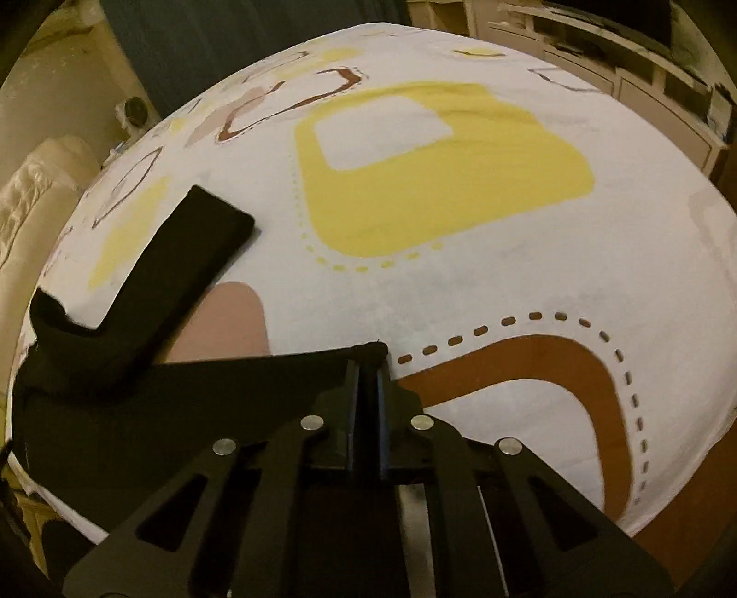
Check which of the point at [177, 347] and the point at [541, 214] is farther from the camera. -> The more distant is the point at [177, 347].
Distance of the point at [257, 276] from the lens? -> The camera is 0.156 m from the point at [257, 276].
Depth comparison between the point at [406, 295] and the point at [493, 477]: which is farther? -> the point at [406, 295]
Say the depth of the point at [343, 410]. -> I'd say 0.082 m.
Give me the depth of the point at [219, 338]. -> About 0.141 m.
